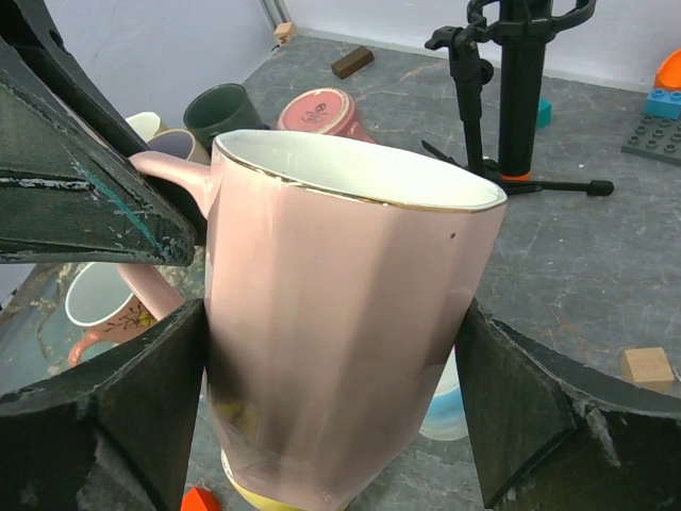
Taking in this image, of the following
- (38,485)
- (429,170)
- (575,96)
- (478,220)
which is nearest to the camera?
(38,485)

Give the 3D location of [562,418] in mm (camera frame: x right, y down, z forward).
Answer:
(36, 26, 74)

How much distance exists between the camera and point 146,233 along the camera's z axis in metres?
0.14

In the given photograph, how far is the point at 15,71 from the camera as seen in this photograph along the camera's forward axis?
0.12 m

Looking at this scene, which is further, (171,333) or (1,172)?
(1,172)

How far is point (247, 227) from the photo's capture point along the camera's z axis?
106mm

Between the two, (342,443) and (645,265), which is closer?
(342,443)

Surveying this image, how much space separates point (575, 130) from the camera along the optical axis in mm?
502

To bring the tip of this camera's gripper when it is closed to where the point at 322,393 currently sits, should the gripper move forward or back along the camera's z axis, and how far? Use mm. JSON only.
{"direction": "back", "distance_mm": 33}

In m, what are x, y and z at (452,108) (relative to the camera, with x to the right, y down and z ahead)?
(0.142, -0.187, 0.582)

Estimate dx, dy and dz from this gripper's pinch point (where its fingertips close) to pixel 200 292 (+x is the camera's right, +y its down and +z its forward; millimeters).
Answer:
(-159, 25, 381)

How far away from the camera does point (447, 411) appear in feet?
1.02

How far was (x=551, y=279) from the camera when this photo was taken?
1.357 feet

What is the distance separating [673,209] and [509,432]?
422 millimetres

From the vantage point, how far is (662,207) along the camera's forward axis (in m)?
0.42

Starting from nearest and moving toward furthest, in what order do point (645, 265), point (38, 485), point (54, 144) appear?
point (38, 485), point (54, 144), point (645, 265)

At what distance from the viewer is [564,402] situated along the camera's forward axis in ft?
0.24

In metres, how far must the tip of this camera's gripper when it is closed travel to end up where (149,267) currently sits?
0.07

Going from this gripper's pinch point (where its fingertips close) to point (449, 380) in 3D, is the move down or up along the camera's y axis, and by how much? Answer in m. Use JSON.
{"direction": "down", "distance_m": 0.065}

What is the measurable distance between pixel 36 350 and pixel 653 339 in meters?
0.65

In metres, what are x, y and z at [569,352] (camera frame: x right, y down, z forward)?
(0.187, 0.079, 0.373)

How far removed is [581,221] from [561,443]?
41.4 centimetres

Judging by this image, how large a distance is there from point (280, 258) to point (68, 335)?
56.2 centimetres

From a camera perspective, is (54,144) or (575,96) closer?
(54,144)

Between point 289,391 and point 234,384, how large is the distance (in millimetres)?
18

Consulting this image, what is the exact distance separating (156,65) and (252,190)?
760mm

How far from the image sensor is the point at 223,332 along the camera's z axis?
0.403 ft
